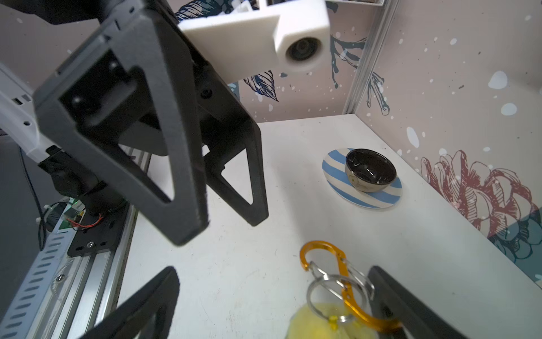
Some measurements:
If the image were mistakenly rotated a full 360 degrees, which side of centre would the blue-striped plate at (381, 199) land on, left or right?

Right.

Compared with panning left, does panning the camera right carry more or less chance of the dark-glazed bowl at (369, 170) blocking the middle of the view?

More.

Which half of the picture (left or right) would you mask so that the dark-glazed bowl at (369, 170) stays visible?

Left.

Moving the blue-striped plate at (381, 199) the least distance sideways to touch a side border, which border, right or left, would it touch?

Right.

